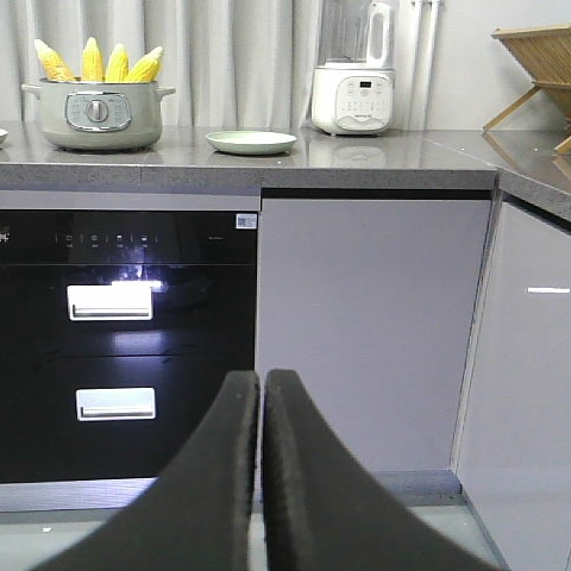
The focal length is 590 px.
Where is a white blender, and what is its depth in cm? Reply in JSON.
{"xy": [352, 88], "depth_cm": 146.8}
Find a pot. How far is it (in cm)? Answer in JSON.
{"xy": [88, 115], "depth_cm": 112.2}
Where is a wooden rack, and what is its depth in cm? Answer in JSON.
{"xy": [564, 58], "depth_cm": 136.7}
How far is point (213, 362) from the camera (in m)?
1.247
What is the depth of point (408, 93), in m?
1.684
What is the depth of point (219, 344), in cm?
123.3
